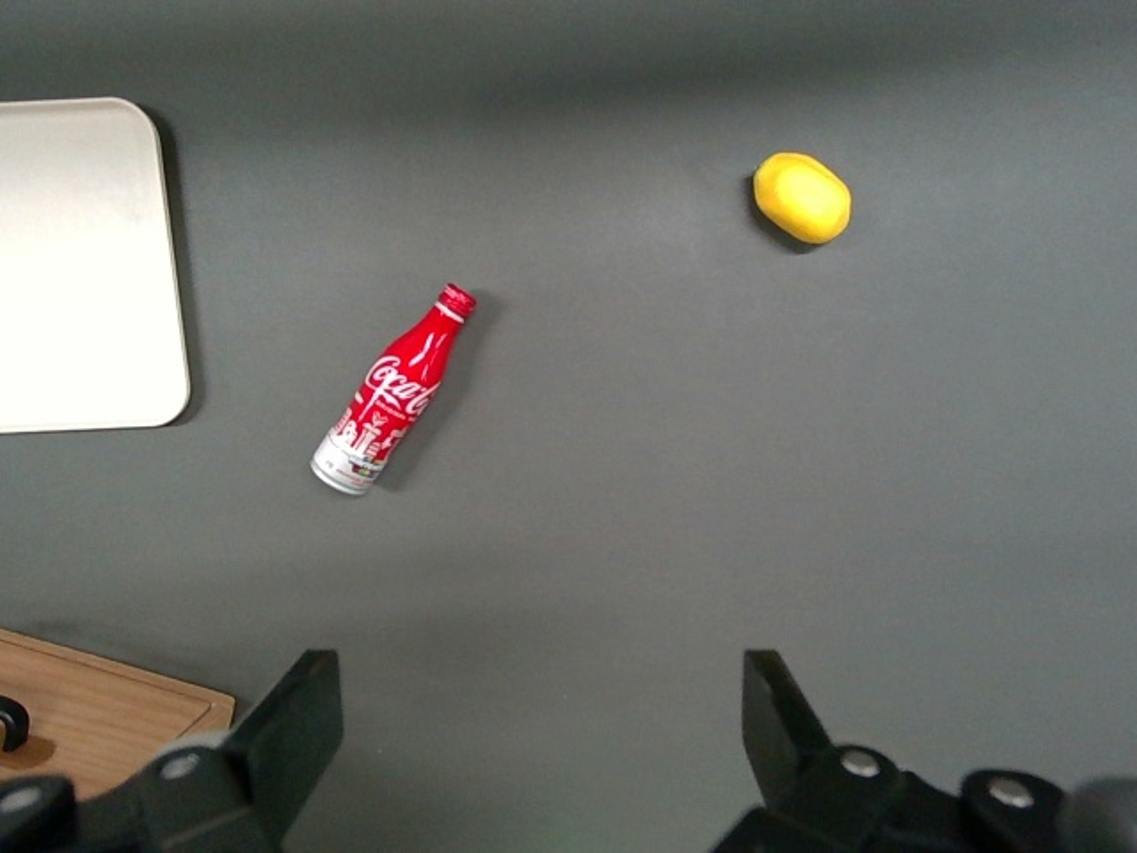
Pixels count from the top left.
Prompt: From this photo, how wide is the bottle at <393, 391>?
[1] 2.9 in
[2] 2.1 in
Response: 2

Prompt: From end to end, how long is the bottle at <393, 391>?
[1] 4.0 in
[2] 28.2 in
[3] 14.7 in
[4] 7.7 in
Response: 4

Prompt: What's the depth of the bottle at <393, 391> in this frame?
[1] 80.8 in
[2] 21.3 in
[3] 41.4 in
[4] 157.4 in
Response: 2

